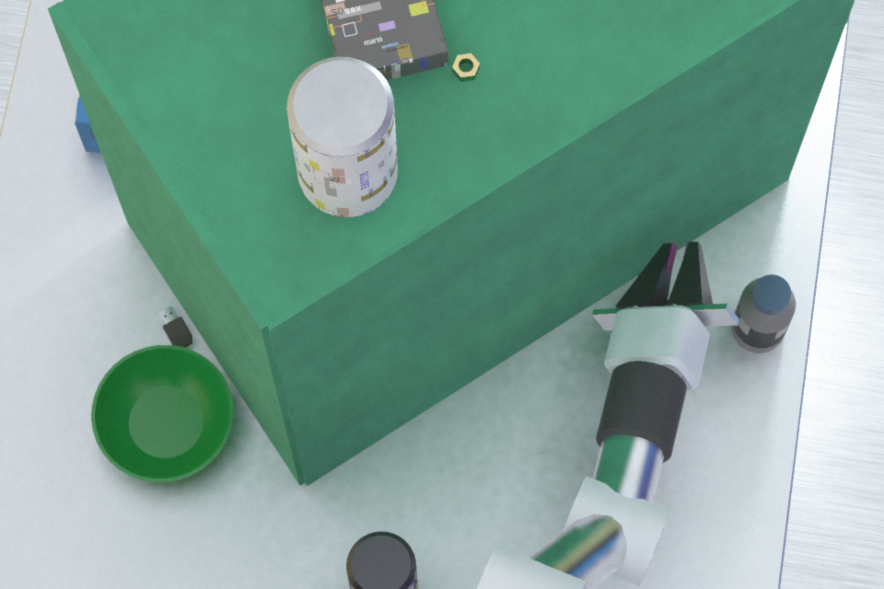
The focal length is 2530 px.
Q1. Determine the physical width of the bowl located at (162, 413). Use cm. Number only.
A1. 11

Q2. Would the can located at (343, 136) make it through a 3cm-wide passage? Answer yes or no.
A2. No.

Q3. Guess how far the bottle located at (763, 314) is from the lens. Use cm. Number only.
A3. 202

